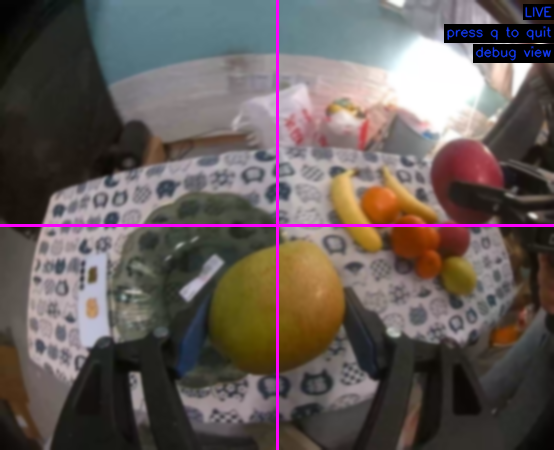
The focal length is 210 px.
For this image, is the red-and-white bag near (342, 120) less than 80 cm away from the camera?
yes
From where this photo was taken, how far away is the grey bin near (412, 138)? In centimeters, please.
66.4 cm
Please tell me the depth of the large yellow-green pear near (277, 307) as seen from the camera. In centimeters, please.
8.1 cm
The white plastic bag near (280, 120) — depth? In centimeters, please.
65.1 cm
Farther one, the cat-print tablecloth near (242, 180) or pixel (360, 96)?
pixel (360, 96)
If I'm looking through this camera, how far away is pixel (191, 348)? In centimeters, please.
7.3 cm
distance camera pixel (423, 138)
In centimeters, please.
62.8 cm
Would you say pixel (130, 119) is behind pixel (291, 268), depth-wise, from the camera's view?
yes
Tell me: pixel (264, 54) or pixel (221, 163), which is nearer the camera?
pixel (221, 163)
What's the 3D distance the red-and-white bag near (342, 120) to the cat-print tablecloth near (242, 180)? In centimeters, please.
50.0 cm
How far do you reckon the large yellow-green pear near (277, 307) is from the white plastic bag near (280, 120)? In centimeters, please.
70.5 cm
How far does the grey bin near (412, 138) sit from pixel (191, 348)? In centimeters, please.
93.7 cm
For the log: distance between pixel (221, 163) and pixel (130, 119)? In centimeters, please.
73.2 cm
